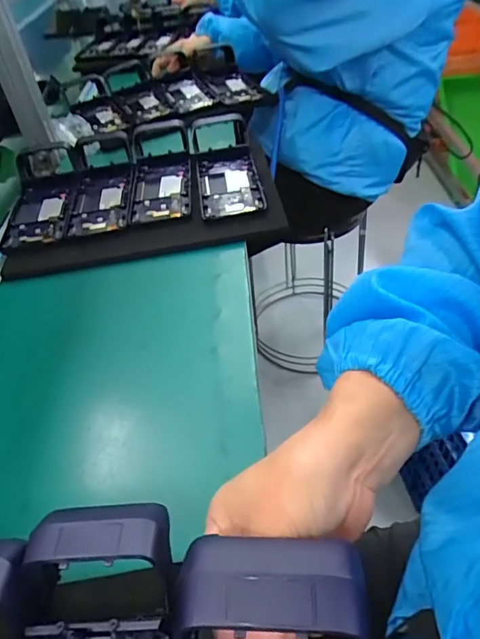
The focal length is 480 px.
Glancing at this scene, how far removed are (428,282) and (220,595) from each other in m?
0.193

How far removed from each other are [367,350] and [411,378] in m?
0.027

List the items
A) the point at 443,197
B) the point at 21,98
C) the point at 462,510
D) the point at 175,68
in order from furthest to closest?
the point at 443,197 > the point at 175,68 > the point at 21,98 > the point at 462,510

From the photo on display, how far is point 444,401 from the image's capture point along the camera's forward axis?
26.4cm

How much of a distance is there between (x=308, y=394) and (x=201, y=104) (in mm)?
827

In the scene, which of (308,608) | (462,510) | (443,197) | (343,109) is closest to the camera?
(308,608)

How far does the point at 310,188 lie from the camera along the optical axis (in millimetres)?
950

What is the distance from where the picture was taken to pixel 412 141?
1.074 metres

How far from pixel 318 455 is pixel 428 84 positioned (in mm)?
963

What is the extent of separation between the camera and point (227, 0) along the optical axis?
1.461 m

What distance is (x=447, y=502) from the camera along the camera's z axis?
249 mm

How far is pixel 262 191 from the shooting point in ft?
2.034

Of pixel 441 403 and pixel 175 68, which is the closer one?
pixel 441 403

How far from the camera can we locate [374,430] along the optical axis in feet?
0.799

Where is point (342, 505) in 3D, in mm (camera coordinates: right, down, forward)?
(49, 90, 230)

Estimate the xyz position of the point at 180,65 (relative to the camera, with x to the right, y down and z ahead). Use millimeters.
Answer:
(-125, -537, 1002)

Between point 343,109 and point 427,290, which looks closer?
point 427,290

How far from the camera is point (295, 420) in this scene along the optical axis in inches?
53.19

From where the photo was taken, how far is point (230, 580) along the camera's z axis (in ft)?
0.657

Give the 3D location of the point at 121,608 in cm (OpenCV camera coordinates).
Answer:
(-7.0, 17.2, 28.3)

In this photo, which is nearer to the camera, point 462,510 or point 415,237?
point 462,510

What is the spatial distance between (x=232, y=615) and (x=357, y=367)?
5.35 inches

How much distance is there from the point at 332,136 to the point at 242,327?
2.027ft
